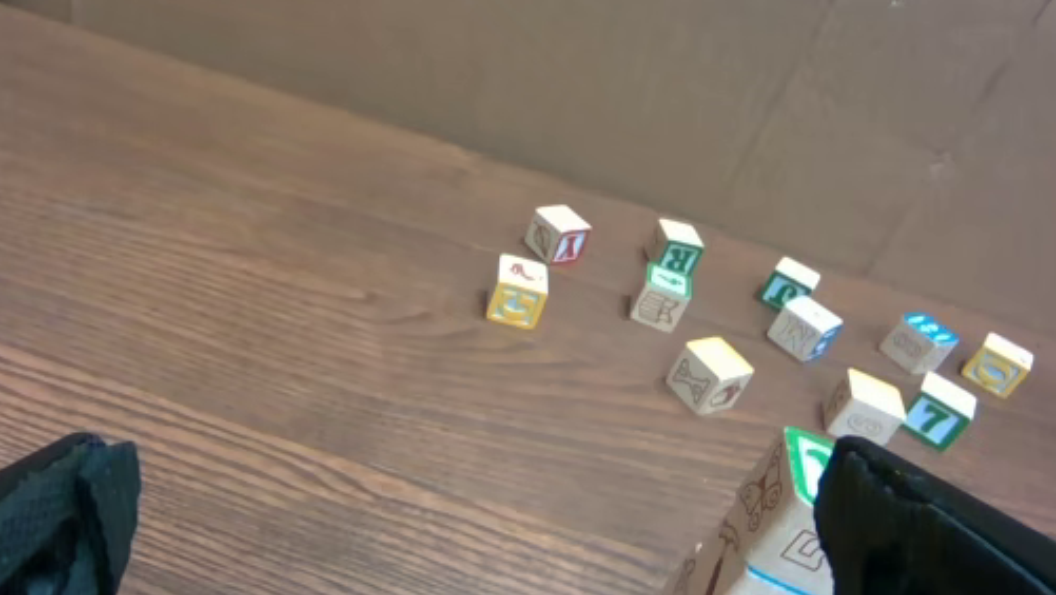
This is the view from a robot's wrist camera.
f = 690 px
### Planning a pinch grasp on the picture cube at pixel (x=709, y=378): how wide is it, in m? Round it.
It measures about 0.04m.

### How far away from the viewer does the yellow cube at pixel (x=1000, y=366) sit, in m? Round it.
I'd estimate 0.48m.

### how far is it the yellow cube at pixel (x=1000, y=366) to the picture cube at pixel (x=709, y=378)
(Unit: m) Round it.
0.27m or so.

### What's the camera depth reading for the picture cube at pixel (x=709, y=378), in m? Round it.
I'd say 0.38m.

